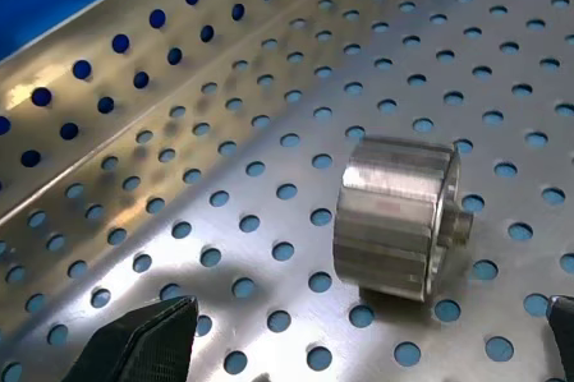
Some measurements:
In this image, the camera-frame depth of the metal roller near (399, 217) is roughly 0.113 meters.
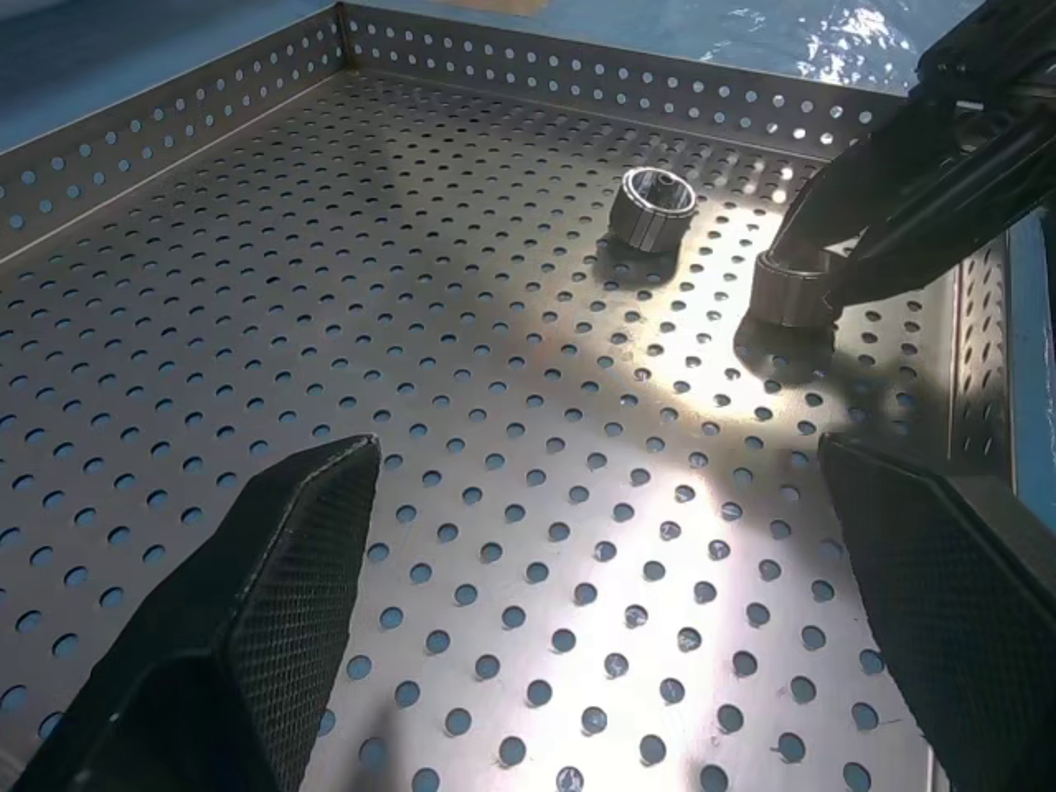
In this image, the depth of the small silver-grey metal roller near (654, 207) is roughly 0.266 meters.
